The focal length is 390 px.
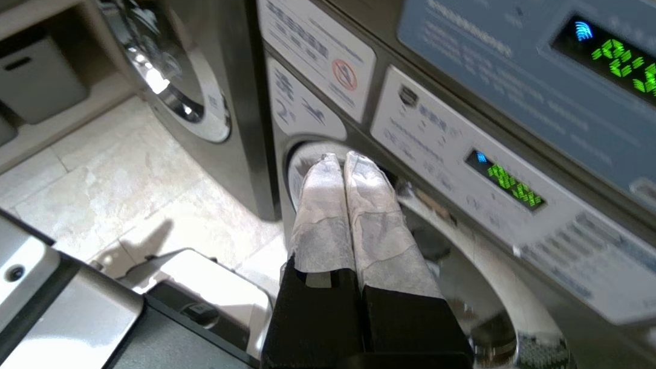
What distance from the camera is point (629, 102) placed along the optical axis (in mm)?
217

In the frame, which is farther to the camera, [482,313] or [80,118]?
[80,118]

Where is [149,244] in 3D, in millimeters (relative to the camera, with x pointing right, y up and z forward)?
(-574, -193, 1229)

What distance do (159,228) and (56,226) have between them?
340mm

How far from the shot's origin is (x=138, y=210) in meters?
1.278

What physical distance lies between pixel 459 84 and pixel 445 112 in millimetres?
34

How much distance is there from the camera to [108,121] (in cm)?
143.2

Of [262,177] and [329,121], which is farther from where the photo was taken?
[262,177]

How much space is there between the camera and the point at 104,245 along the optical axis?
121.8 cm

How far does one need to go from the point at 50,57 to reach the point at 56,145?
13.06 inches

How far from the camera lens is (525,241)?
14.16 inches

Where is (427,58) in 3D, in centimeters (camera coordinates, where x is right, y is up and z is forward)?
(7.3, 9.4, 29.5)

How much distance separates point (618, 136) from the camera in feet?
0.765

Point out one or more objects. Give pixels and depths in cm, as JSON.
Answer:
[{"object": "tiled floor", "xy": [121, 174], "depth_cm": 133.6}]

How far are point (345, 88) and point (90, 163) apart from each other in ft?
4.177

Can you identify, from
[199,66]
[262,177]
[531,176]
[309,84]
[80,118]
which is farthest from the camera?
[80,118]

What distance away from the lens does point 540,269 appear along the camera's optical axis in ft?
1.226

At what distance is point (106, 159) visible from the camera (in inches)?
53.56
